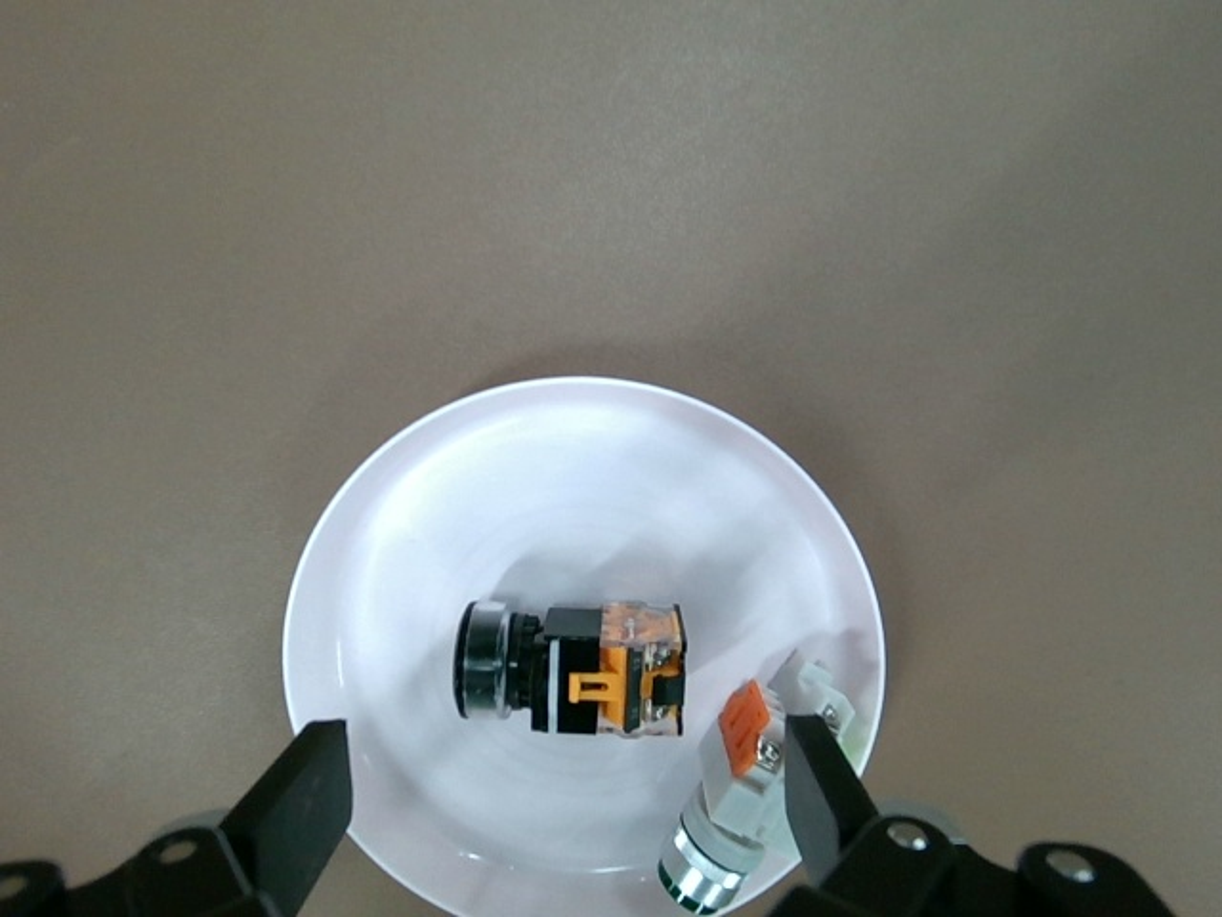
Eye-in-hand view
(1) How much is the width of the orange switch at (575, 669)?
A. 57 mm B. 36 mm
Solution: B.
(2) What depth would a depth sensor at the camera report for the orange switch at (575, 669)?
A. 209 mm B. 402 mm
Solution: A.
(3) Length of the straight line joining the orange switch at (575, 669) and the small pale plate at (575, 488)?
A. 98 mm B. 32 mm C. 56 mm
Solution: C.
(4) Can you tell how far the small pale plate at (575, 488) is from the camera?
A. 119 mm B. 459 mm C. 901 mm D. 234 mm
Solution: D.
